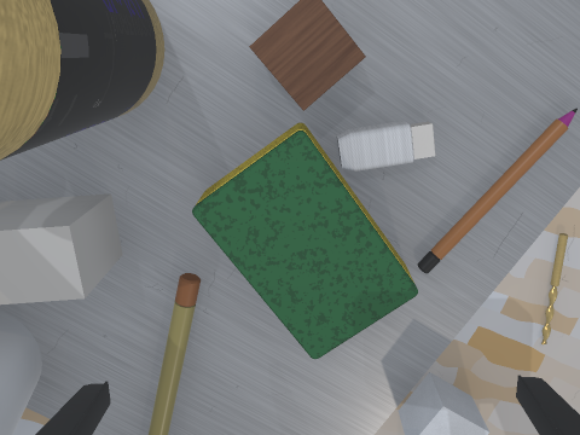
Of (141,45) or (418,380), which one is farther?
(418,380)

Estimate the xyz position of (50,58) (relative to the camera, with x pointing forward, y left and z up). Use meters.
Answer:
(0.134, 0.059, 0.039)

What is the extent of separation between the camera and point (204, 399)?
11.77 inches

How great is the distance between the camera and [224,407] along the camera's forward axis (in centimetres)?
30.0

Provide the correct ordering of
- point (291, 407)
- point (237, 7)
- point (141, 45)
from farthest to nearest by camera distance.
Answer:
point (291, 407), point (237, 7), point (141, 45)

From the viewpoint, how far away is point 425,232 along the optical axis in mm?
268

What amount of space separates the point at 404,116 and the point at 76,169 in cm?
15.8

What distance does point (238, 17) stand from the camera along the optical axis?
0.239 m

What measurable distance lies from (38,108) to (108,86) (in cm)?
4.8

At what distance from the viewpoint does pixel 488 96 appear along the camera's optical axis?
0.810 ft

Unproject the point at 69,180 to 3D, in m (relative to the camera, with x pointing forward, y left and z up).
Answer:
(0.263, 0.106, 0.018)

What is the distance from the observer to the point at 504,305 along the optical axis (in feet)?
0.920

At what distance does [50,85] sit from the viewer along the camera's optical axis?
138 millimetres

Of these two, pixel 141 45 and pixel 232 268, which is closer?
pixel 141 45

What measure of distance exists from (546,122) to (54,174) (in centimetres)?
23.7

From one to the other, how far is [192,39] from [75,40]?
0.101 m

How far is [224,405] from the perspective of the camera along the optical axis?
30.0 centimetres
